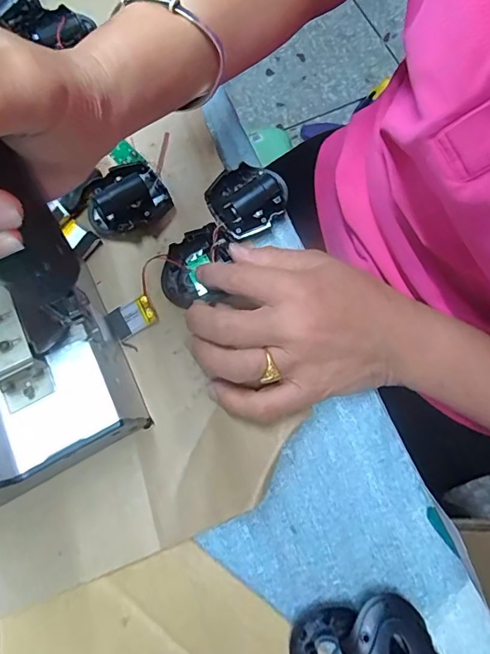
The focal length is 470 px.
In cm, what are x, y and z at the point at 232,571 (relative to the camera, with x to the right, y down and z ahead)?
(-0.7, 13.5, 31.4)

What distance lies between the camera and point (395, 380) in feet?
1.025

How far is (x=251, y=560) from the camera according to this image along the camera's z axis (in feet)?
1.034

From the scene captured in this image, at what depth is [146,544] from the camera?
312 mm

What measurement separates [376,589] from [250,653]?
0.078m

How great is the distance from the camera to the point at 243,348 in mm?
285

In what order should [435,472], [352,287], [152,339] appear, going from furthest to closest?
1. [435,472]
2. [152,339]
3. [352,287]

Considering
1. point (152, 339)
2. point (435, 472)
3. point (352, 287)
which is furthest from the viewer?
point (435, 472)

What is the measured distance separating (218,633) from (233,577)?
0.090ft

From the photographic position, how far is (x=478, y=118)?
0.198m

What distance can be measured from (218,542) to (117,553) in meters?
0.059

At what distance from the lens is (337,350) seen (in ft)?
0.947

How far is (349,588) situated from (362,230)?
253mm

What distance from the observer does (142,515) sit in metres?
0.316

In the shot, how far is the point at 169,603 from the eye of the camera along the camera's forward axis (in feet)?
1.015

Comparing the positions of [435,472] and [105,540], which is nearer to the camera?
[105,540]

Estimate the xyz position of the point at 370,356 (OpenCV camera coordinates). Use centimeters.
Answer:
(7.8, 1.3, 29.9)

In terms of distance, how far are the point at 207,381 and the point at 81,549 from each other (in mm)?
119

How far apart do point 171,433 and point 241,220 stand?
15.1 cm

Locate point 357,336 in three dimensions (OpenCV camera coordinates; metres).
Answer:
(0.068, 0.001, 0.289)

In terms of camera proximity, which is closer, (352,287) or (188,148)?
(352,287)

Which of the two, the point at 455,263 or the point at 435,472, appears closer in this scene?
the point at 455,263

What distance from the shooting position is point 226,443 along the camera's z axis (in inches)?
12.24
